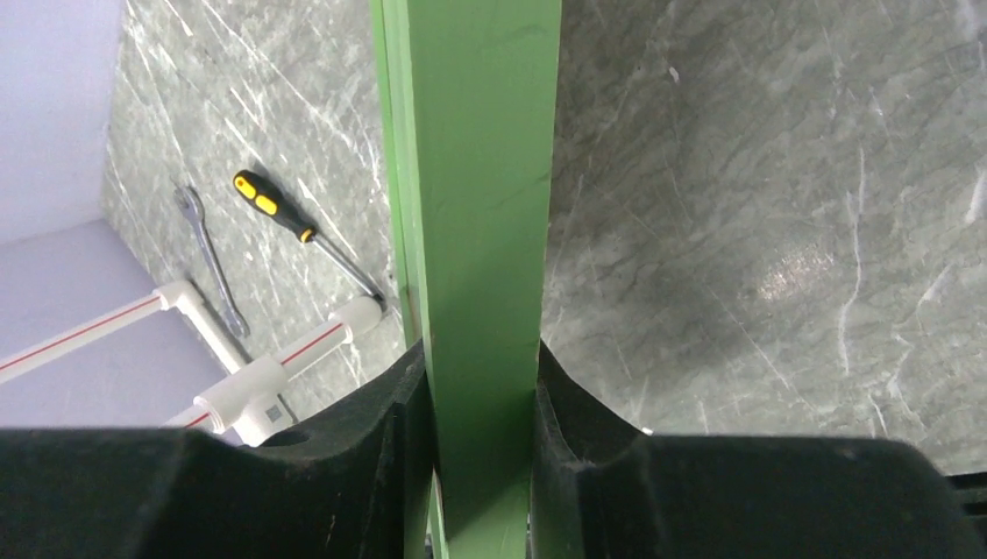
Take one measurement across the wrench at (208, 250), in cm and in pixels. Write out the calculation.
Real size ~ 22.2 cm
Edge pixels: (182, 186), (243, 336)
Size in the image = sqrt((243 - 182)**2 + (336 - 186)**2) = 162 px
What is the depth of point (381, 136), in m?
0.41
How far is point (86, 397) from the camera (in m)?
0.74
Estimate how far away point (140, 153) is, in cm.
65.9
